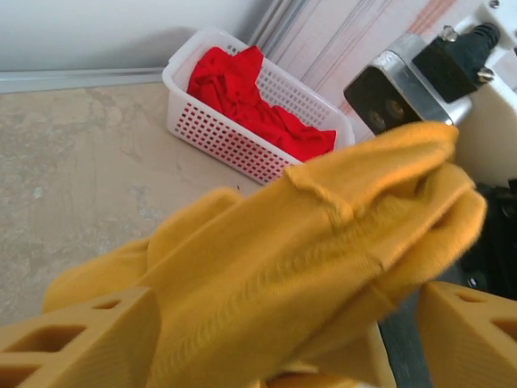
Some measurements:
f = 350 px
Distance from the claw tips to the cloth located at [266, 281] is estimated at 0.7 centimeters.
